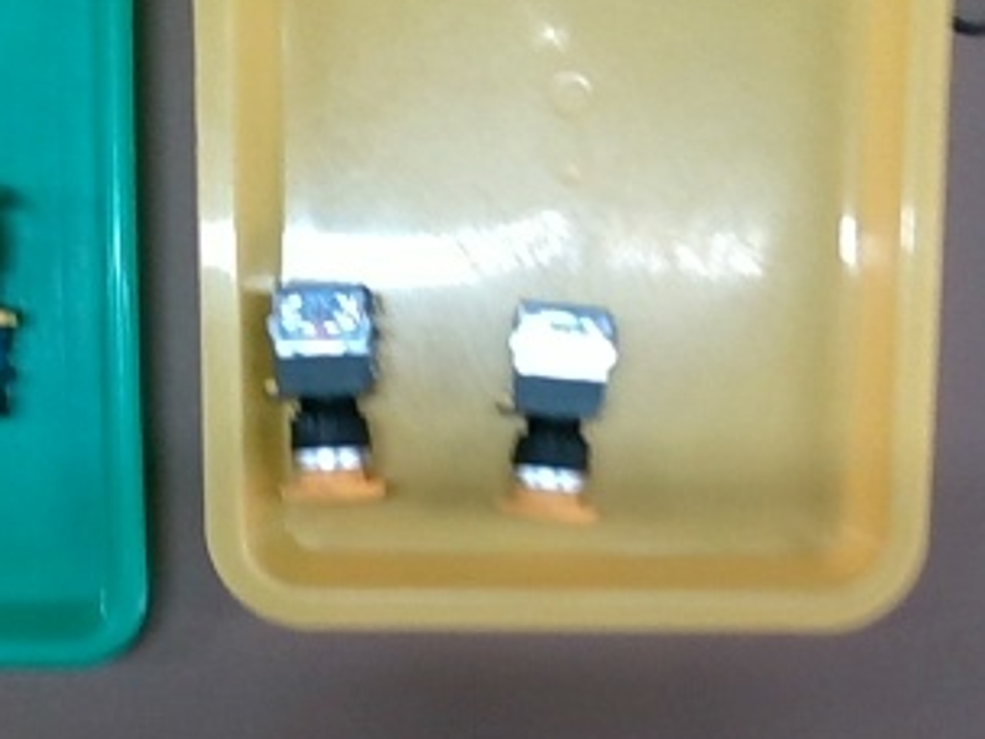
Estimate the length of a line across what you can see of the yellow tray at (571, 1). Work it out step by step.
Physical size ~ 26.4 cm
Opposite edges: (202, 175), (941, 175)
Apparent size = 941 - 202 = 739 px
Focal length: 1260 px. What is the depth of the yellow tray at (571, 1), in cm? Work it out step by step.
Distance = focal length * physical size / apparent size = 1260 * 26.4 / 739 = 45.0 cm
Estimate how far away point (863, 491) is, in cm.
48.5
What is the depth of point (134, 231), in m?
0.450
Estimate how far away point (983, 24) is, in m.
0.472
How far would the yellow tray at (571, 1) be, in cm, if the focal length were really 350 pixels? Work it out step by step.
Distance = focal length * physical size / apparent size = 350 * 26.4 / 739 = 12.5 cm
